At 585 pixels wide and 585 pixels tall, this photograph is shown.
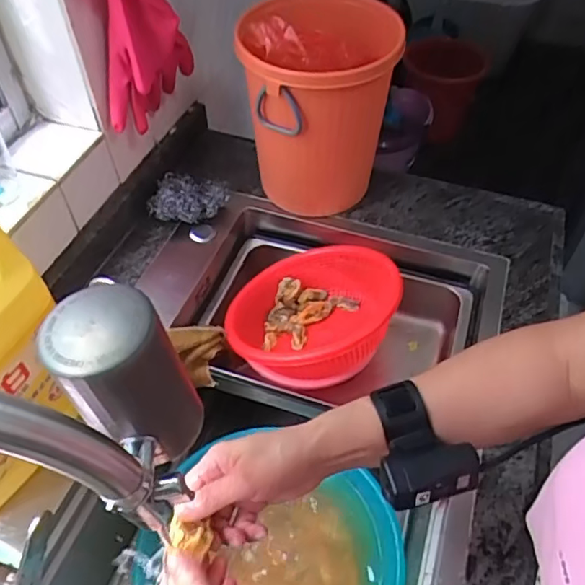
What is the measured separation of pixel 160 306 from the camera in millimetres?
691

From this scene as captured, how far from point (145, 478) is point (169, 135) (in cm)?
63.7

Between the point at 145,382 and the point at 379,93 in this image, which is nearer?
the point at 145,382

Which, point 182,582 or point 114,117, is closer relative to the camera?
point 182,582

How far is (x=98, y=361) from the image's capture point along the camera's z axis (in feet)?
0.87

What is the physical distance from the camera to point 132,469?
27.7 centimetres

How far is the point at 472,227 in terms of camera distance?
791 millimetres

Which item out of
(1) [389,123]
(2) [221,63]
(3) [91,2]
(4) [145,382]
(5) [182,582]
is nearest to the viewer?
(4) [145,382]

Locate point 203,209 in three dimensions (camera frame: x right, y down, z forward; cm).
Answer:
(-12.4, -11.5, 75.6)

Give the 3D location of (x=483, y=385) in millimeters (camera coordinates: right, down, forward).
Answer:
(145, 71, 418)

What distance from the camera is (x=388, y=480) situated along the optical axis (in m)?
0.39

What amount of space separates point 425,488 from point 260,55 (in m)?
0.48

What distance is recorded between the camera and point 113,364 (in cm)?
26.6

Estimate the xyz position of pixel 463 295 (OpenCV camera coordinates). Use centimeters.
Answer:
(23.7, 0.4, 76.0)

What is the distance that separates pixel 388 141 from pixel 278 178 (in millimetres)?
1052

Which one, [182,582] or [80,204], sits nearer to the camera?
[182,582]

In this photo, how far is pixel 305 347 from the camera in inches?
29.10

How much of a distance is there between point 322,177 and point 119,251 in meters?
0.29

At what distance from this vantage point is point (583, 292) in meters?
1.50

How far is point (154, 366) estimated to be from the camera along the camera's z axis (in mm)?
301

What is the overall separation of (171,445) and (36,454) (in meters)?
0.10

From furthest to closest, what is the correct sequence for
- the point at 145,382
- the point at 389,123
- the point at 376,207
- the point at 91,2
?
the point at 389,123 > the point at 376,207 > the point at 91,2 > the point at 145,382

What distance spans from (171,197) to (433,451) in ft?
1.65
